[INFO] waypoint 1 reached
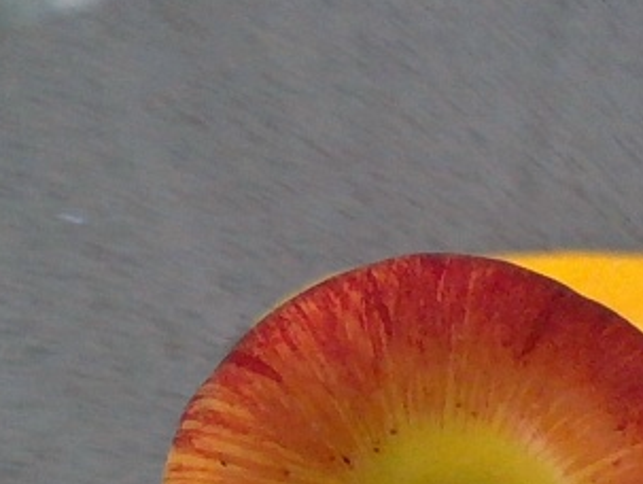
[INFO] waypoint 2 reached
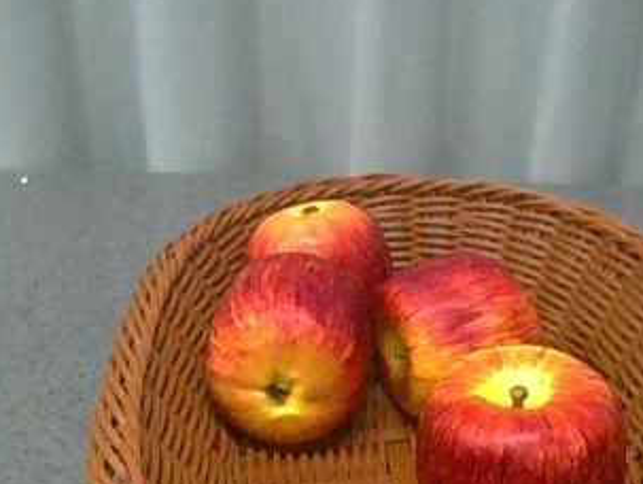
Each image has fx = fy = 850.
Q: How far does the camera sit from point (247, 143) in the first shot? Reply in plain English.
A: Seen from the camera, point (247, 143) in the first shot lies at a depth of 28 centimetres.
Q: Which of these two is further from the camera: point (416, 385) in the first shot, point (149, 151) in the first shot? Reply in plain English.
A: Seen from the camera, of point (416, 385) in the first shot and point (149, 151) in the first shot the further one is point (149, 151) in the first shot.
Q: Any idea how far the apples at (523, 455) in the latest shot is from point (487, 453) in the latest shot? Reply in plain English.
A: The vector from the apples at (523, 455) in the latest shot to point (487, 453) in the latest shot has a length of 1 centimetre.
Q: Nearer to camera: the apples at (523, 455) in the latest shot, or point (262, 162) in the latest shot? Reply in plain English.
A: Looking at the apples at (523, 455) in the latest shot and point (262, 162) in the latest shot, what sits nearer the lens is the apples at (523, 455) in the latest shot.
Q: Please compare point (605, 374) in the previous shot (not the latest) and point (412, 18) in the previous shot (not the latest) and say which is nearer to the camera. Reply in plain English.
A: Between point (605, 374) in the previous shot (not the latest) and point (412, 18) in the previous shot (not the latest), the one that comes first in depth is point (605, 374) in the previous shot (not the latest).
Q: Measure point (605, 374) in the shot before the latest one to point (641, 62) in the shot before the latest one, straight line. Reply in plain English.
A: The actual distance between point (605, 374) in the shot before the latest one and point (641, 62) in the shot before the latest one is close to 23 centimetres.
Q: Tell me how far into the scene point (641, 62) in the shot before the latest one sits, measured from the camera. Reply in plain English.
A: The photo places point (641, 62) in the shot before the latest one at a depth of 28 centimetres.
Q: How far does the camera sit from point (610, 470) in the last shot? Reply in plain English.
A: From the lens, point (610, 470) in the last shot is about 24 centimetres away.
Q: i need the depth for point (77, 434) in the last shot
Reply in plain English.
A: The distance from the camera to point (77, 434) in the last shot is 36 centimetres.
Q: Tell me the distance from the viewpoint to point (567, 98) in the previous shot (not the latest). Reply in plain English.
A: From the lens, point (567, 98) in the previous shot (not the latest) is about 28 centimetres away.
